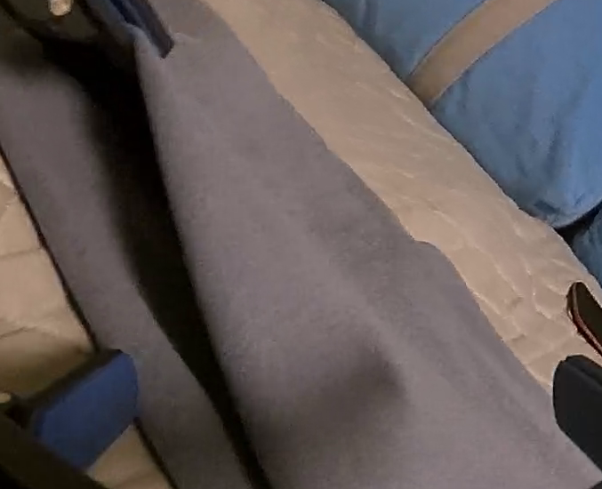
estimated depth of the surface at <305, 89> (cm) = 46.4
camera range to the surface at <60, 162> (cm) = 19.5
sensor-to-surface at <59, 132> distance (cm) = 20.1
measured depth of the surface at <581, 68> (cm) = 56.9
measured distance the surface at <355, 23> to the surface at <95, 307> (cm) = 57.6
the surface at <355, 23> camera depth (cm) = 67.7
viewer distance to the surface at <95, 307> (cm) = 17.2
